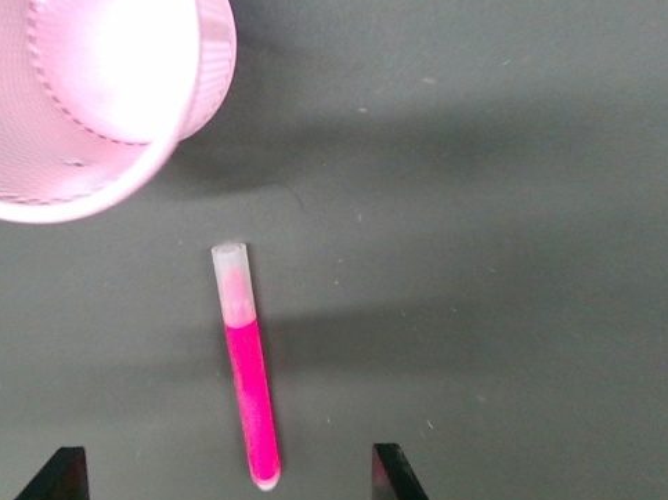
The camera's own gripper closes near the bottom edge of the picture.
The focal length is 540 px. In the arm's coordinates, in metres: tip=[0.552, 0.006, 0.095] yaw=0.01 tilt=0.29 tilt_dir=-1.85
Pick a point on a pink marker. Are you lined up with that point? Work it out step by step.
Pink marker: pixel (228, 256)
Going straight down, the gripper lands at: (260, 341)
Error right in the image ≈ -0.013 m
Error up in the image ≈ 0.043 m
Image right, in the arm's axes = (cos(yaw), sin(yaw)) = (cos(0.01), sin(0.01)) = (1.000, 0.010)
Image up, in the arm's axes = (-sin(yaw), cos(yaw)) = (-0.010, 1.000)
Move = error right * image right + error up * image up = -0.013 * (1.000, 0.010) + 0.043 * (-0.010, 1.000) = (-0.013, 0.043) m
Goal = tip + move = (0.552, 0.006) + (-0.013, 0.043) = (0.539, 0.049) m
Distance to move = sqrt((-0.013)^2 + 0.043^2) = 0.045 m
Lined up (within 0.02 m)? 0.045 >= 0.02, so no
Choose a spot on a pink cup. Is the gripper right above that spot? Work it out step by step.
Pink cup: pixel (32, 79)
Going straight down, the gripper lands at: (260, 341)
Error right in the image ≈ -0.086 m
Error up in the image ≈ 0.118 m
Image right, in the arm's axes = (cos(yaw), sin(yaw)) = (cos(0.01), sin(0.01)) = (1.000, 0.010)
Image up, in the arm's axes = (-sin(yaw), cos(yaw)) = (-0.010, 1.000)
Move = error right * image right + error up * image up = -0.086 * (1.000, 0.010) + 0.118 * (-0.010, 1.000) = (-0.087, 0.117) m
Goal = tip + move = (0.552, 0.006) + (-0.087, 0.117) = (0.465, 0.123) m
Distance to move = sqrt((-0.087)^2 + 0.117^2) = 0.146 m
Lined up (within 0.02 m)? 0.146 >= 0.02, so no
